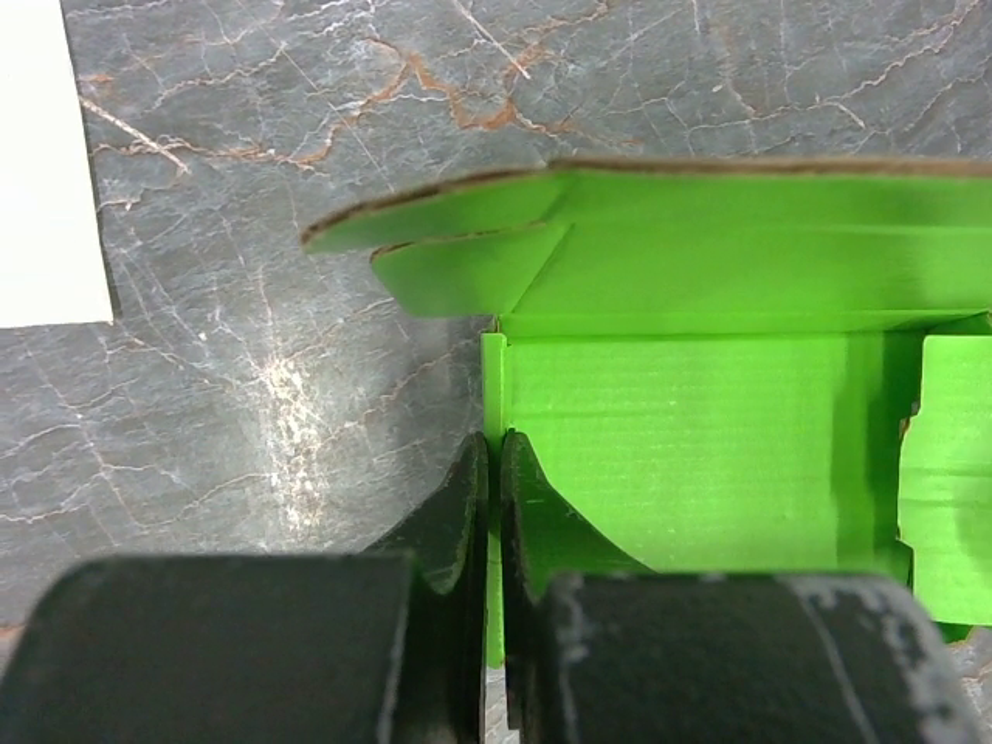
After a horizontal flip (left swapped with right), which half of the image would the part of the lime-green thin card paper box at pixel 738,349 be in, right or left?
left
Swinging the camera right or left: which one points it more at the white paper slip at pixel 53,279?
left
